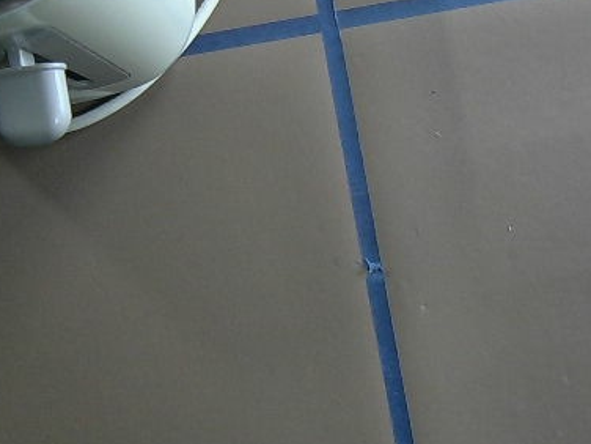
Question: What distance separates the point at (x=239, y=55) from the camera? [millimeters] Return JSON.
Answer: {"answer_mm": 389}

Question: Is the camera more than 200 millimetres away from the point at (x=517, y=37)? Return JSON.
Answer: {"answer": true}

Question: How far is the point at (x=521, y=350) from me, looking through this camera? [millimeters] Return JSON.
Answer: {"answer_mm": 387}

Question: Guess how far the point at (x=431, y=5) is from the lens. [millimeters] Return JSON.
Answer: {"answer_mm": 384}

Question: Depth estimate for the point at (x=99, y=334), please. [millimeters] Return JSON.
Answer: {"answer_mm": 396}

